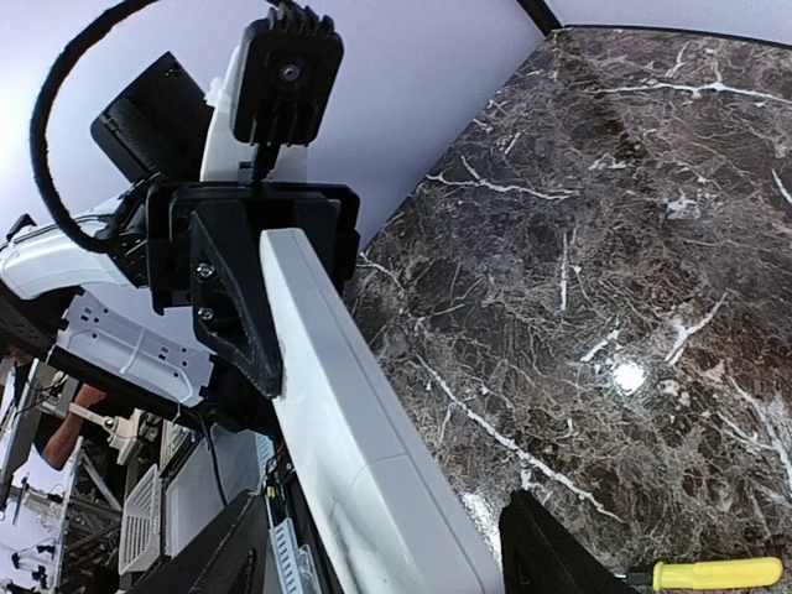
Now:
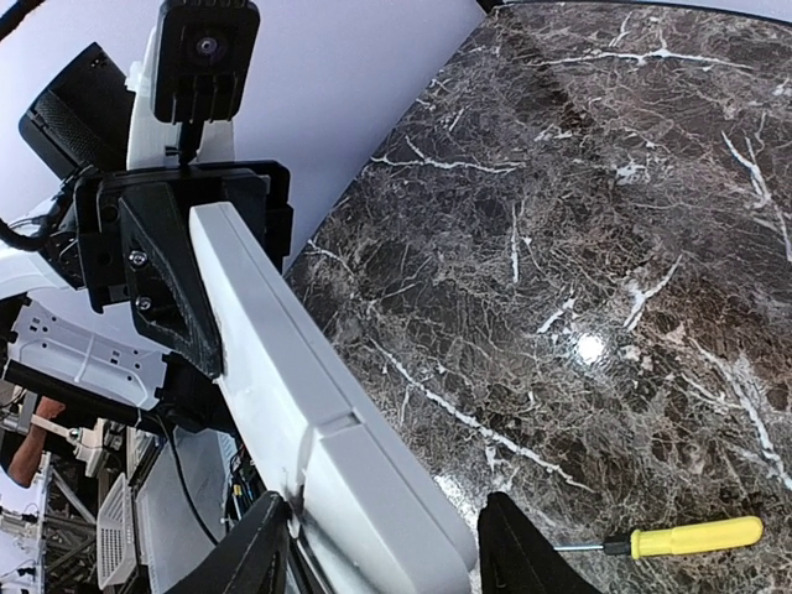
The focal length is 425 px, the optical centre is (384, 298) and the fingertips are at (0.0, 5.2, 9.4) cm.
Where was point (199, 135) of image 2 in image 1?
[275, 156]
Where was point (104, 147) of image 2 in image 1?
[175, 156]
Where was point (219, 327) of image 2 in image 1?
[282, 352]
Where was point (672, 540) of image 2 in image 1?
[694, 574]
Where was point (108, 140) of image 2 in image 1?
[179, 149]
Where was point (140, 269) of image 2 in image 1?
[206, 281]
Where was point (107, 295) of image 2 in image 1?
[169, 298]
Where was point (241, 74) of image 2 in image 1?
[322, 103]
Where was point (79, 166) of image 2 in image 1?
[150, 171]
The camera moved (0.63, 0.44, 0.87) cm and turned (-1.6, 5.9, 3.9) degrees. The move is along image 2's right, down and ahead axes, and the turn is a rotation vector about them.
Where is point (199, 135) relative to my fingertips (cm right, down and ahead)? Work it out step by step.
Match in image 1: (275, 156)
Lens distortion: too large to triangulate
Estimated depth ~ 15.7 cm
Right of the camera ~ -7.7 cm
Down from the camera ~ -6.8 cm
Offset = (right, down, depth) - fingertips = (-7.7, -6.8, 15.7) - (0.0, 5.2, 9.4) = (-7.7, -12.0, 6.3) cm
Between the fingers? no
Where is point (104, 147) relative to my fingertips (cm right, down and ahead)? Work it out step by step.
Match in image 1: (175, 156)
Lens distortion: too large to triangulate
Estimated depth ~ 18.5 cm
Right of the camera ~ -15.1 cm
Down from the camera ~ -8.1 cm
Offset = (right, down, depth) - fingertips = (-15.1, -8.1, 18.5) - (0.0, 5.2, 9.4) = (-15.1, -13.3, 9.1) cm
Between the fingers? no
